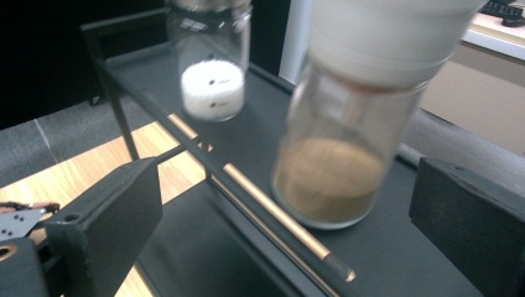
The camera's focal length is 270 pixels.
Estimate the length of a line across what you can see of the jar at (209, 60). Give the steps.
Actual span ≈ 5.3 cm
Edges: (176, 60), (248, 60)
Apparent span = 248 − 176 = 72 px
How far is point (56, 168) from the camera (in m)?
0.55
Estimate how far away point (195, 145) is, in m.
0.19
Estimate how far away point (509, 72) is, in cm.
97.3
